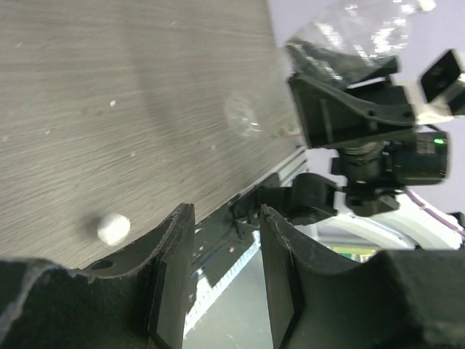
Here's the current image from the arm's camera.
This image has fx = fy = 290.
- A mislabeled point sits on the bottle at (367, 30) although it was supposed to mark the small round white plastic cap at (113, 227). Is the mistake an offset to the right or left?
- right
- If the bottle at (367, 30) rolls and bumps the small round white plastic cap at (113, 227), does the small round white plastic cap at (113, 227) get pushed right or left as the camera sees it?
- left
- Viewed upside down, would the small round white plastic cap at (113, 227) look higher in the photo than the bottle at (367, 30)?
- yes
